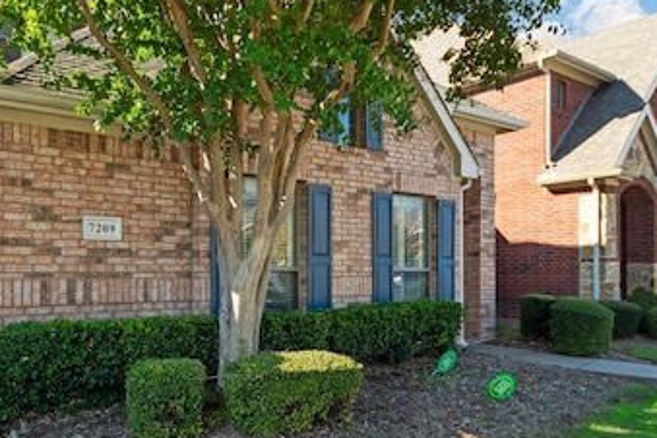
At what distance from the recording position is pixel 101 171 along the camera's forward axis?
23.9 ft

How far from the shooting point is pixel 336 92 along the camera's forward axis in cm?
646

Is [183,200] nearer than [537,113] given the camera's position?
Yes

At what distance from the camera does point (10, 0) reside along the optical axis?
625 centimetres

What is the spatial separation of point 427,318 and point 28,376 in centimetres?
594

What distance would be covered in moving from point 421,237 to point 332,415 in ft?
18.4

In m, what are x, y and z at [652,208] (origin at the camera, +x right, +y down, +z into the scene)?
(8.14, -0.21, 16.86)

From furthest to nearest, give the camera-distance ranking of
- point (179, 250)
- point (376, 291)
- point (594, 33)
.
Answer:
point (594, 33), point (376, 291), point (179, 250)

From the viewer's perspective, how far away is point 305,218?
917 cm

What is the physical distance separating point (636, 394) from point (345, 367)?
4.57 m

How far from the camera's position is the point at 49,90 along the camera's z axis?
6.82 m

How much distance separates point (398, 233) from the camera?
1074cm

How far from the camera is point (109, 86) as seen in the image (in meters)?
6.46

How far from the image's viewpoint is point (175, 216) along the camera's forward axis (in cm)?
790

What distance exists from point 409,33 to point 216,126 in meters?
3.15

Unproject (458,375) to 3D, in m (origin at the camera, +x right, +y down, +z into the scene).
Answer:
(1.76, 2.16, 8.63)

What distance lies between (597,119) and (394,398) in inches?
484

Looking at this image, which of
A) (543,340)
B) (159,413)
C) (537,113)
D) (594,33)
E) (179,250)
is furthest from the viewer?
(594,33)

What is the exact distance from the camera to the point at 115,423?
227 inches

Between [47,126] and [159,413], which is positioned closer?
[159,413]

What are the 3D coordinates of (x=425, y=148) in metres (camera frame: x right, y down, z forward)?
(1.64, -1.20, 11.18)

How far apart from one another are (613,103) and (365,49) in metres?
14.0

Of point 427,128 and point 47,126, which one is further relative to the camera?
point 427,128
